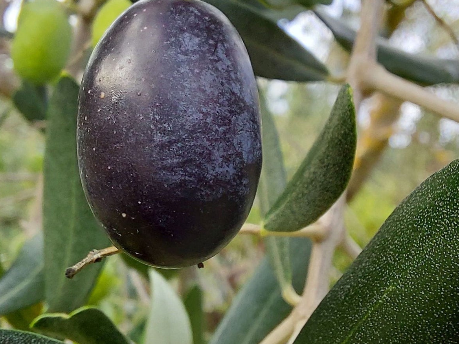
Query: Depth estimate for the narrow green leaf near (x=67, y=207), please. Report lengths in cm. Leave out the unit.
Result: 11.1
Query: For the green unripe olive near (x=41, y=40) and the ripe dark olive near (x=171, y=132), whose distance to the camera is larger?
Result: green unripe olive
